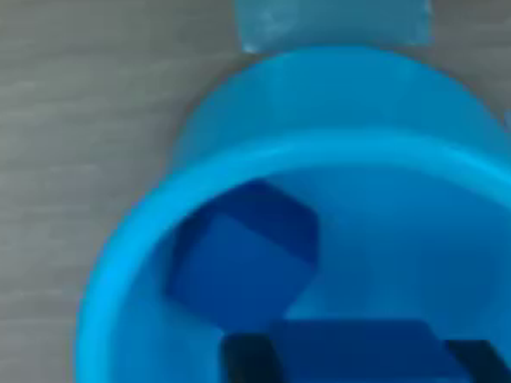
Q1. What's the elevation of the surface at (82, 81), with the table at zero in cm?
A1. The surface at (82, 81) is 0 centimeters above the table.

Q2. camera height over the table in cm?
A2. The lens's height over the table is 24 centimeters.

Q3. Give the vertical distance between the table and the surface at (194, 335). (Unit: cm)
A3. Relative to the table, the height of the surface at (194, 335) is 2 centimeters.

